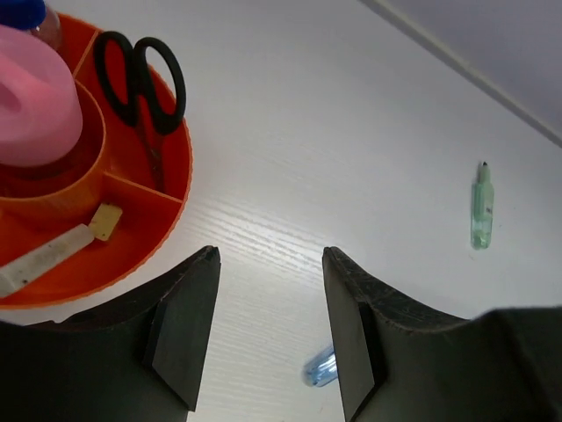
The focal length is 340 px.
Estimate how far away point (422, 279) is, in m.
0.37
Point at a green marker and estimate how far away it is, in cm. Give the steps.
Position in the image: (483, 200)
Opposite edges: (480, 249), (485, 162)
Size in pixels = √((485 − 480)² + (249 − 162)²) = 87 px
Physical size ≈ 11.5 cm
Distance from the camera = focal length × physical size ÷ size in pixels = 340 × 11.5 ÷ 87 = 44.9 cm
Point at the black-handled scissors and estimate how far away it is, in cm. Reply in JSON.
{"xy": [137, 69], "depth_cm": 18.0}
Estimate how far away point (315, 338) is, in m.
0.30
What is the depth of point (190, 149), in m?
0.19
